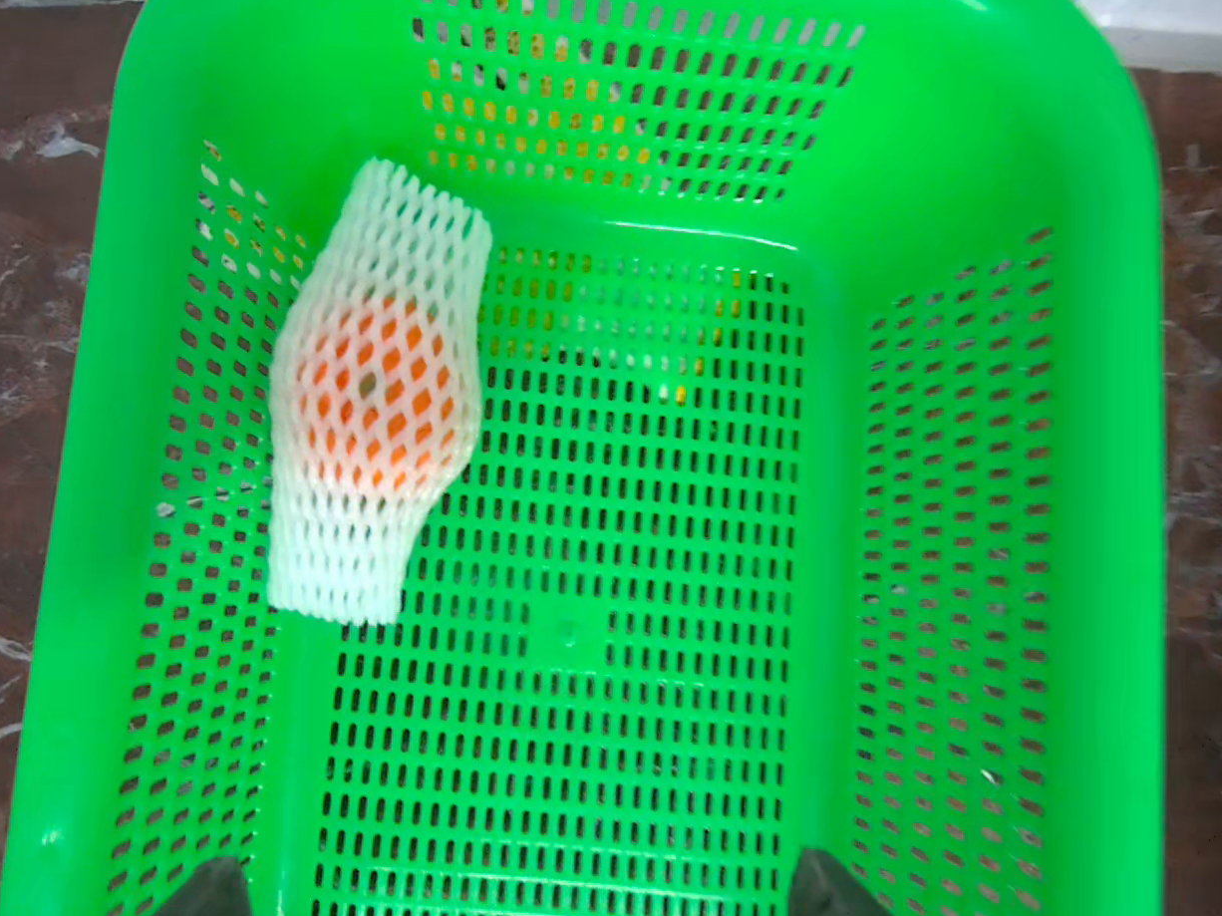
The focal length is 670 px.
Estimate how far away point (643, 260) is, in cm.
26.3
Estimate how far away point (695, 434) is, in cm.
26.0
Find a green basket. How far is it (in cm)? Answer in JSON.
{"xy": [782, 614], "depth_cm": 25.1}
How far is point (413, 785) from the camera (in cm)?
24.3
